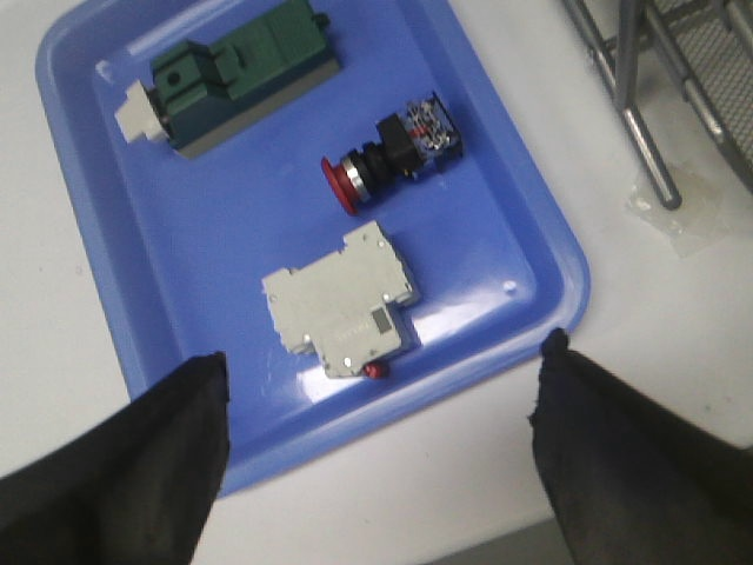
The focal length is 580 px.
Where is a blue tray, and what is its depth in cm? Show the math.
Position in the image: (184, 236)
Endpoints: (95, 278), (495, 94)
Span in pixels = sqrt((495 - 95)**2 + (278 - 94)**2) = 440 px
Real span ~ 25.9 cm
Distance from the camera = focal length * real span / span in pixels = 580 * 25.9 / 440 = 34.1 cm
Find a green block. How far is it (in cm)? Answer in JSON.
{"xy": [215, 88], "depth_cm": 34.4}
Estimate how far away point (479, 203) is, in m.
0.333
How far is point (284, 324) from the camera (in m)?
0.307
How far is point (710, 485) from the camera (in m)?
0.067
